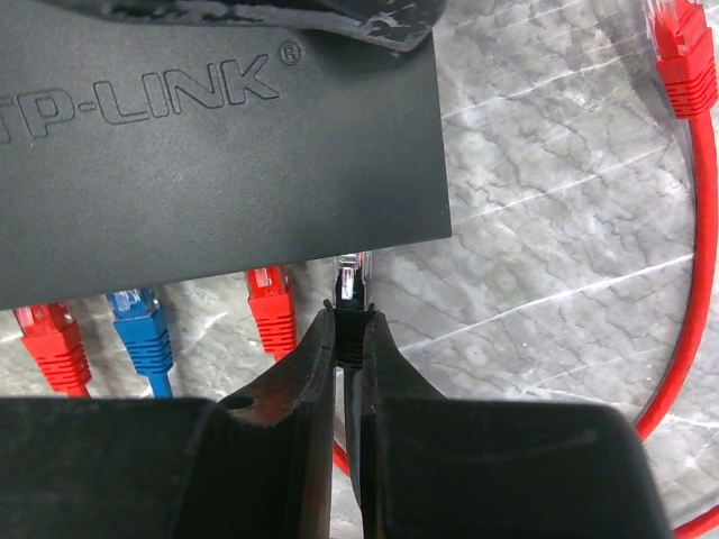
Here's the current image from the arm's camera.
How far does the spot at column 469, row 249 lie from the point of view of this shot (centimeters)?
Approximately 15.4 cm.
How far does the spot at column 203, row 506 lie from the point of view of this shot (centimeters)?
Approximately 3.3 cm.
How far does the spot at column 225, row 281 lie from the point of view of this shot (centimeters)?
Approximately 15.3 cm.
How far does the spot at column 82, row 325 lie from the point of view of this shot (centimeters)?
Approximately 15.5 cm.
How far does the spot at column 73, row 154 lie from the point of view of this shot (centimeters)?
Approximately 11.1 cm.
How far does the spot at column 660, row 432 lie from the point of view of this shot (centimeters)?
Approximately 18.6 cm.
